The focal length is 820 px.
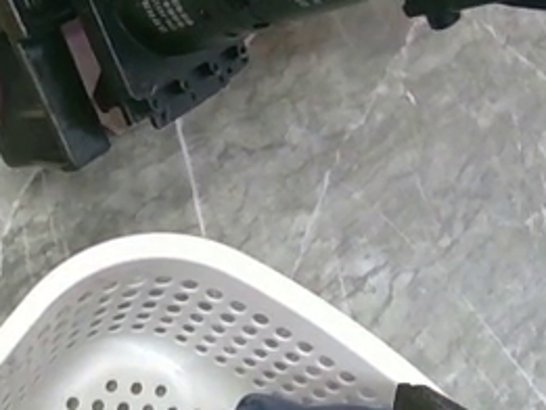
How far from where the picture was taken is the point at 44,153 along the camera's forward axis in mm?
349

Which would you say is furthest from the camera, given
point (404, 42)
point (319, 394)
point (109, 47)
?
point (404, 42)

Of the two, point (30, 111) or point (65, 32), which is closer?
point (65, 32)

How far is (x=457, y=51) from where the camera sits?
0.561 meters

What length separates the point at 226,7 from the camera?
0.934 feet

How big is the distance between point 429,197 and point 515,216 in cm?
6.0

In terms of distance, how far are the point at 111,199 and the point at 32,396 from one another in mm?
119

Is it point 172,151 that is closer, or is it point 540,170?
point 172,151

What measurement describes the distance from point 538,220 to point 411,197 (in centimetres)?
9.0

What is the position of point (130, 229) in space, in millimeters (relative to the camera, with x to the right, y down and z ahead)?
(-75, 13, 426)

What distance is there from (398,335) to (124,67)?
0.233 metres

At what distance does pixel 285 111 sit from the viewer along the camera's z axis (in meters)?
0.491

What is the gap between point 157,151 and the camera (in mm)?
449

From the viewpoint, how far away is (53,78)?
0.311 meters

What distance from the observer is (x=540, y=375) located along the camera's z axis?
19.19 inches

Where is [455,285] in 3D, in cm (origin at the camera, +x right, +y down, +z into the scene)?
(10.5, 4.8, 48.9)

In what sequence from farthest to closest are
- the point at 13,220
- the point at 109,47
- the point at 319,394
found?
the point at 13,220, the point at 319,394, the point at 109,47

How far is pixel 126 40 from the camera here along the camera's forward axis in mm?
310

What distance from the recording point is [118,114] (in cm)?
32.1

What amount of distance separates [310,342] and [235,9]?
0.453ft

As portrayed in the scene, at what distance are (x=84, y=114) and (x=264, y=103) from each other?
181 millimetres

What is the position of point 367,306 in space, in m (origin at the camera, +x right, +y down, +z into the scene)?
(0.052, 0.057, 0.461)

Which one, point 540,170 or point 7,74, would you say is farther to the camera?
point 540,170
